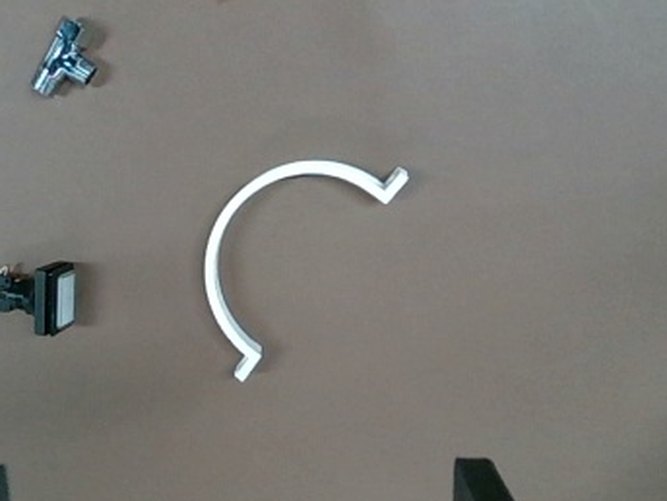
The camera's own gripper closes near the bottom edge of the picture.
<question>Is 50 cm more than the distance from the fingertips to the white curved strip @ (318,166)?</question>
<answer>Yes</answer>
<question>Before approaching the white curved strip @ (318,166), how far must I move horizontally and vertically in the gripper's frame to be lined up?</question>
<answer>Right: 3.6 cm / up: 4.7 cm</answer>
